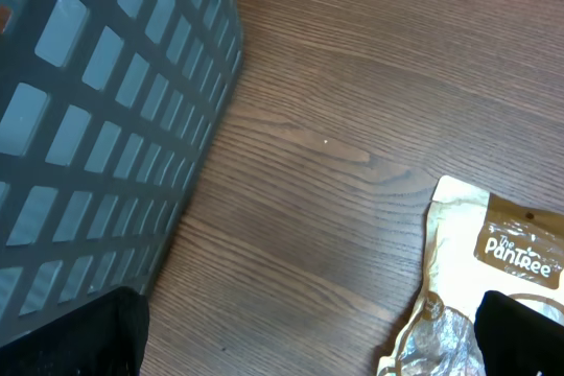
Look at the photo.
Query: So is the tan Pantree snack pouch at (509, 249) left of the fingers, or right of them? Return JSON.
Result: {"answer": "right"}
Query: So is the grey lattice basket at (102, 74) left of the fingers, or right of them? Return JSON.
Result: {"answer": "left"}
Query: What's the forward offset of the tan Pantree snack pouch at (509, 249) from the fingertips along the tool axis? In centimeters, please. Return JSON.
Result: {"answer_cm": 15.4}
